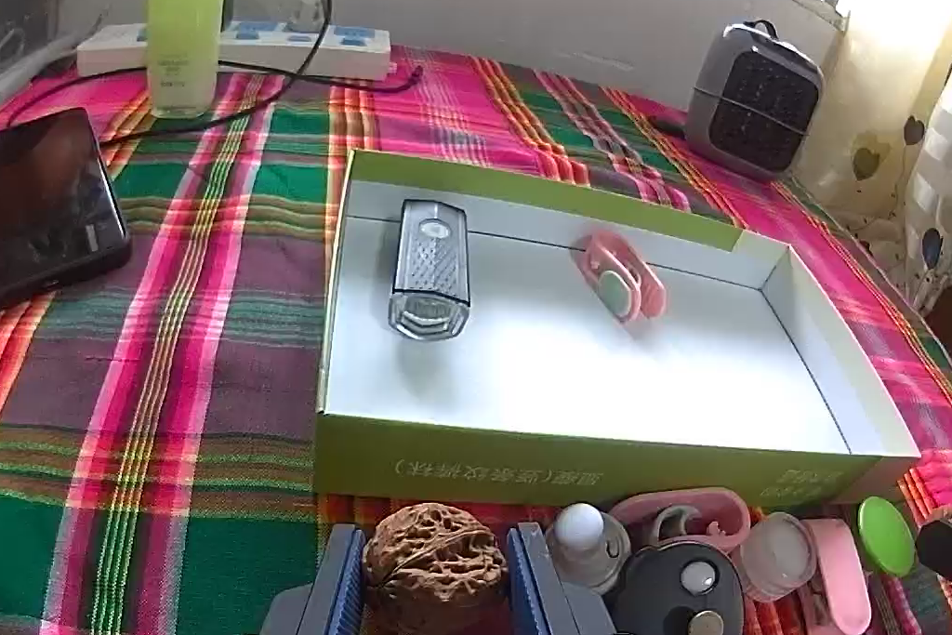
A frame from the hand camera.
Prompt: Measured from the camera, is the box @ (584, 480) farther or closer than the walnut? Answer in JSON.
Response: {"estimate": "farther"}

Prompt: Does the walnut need to move down or up in the image so that it reaches the light? Answer in JSON.
Response: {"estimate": "up"}

Prompt: To get to the walnut, which way along the depth axis does the pink clip move, closer to the camera or farther from it? Answer in JSON.
Response: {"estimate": "closer"}

Prompt: Tell me whether the pink clip needs to go down or up in the image to reach the walnut. Answer in JSON.
Response: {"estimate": "down"}

